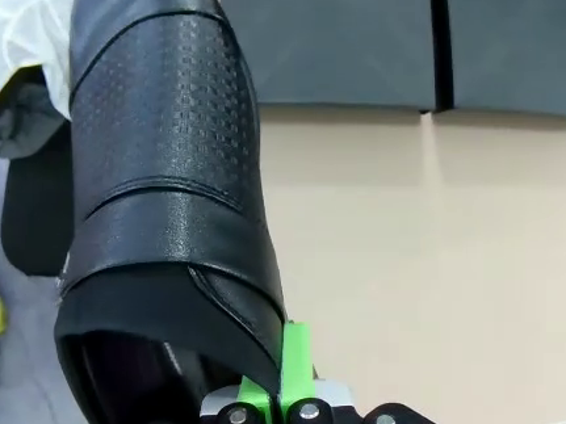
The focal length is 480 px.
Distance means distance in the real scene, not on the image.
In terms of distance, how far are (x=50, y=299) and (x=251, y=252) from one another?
4.721 feet

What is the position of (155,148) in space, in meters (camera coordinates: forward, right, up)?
(0.134, -0.037, 0.018)

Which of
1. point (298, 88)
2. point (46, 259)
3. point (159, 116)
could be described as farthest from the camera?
point (46, 259)

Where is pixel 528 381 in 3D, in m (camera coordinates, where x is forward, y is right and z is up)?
(0.453, 0.271, -0.184)

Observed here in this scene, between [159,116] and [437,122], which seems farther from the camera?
[437,122]

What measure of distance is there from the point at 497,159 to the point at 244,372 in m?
0.475

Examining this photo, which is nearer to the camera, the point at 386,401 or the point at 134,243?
the point at 134,243

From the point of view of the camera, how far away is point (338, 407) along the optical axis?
0.110 metres

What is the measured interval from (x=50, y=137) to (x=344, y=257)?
2.781ft

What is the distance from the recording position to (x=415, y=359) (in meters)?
0.458

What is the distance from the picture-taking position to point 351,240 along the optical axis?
1.584 ft

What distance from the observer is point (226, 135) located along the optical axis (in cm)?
14.3

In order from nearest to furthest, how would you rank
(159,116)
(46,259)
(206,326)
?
(206,326) < (159,116) < (46,259)

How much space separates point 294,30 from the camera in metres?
0.439

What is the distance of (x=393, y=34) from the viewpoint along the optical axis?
44.3cm

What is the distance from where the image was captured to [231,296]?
12.1cm

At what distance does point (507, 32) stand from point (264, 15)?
258 millimetres

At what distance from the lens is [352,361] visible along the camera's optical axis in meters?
0.458

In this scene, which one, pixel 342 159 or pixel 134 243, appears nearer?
pixel 134 243

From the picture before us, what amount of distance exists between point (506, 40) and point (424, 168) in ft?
0.554

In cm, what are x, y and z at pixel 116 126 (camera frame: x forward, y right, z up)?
(14.0, -5.2, 2.7)

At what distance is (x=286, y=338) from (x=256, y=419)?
0.033 m

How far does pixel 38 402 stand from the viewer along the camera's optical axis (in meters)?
1.283
